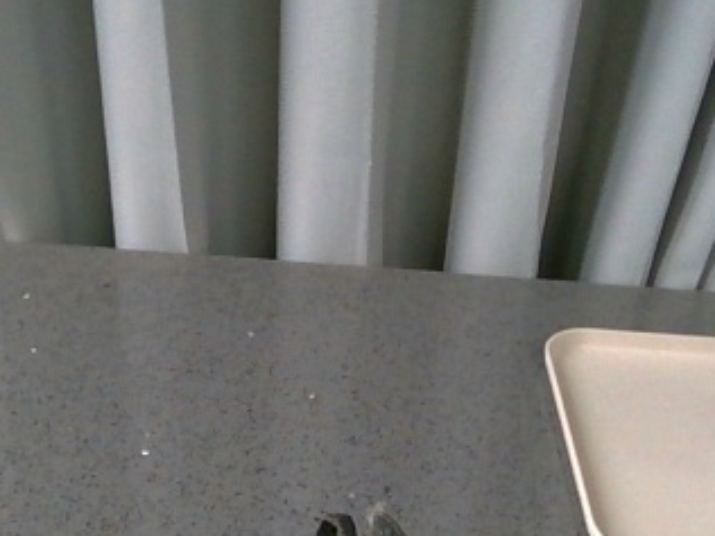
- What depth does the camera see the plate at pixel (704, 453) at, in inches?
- ~20.4 inches
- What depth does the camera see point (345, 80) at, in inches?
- ~24.4 inches
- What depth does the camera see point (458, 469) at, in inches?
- ~19.1 inches
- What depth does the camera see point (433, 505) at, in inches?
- ~18.0 inches
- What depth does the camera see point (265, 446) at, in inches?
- ~19.3 inches
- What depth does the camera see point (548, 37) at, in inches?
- ~23.6 inches
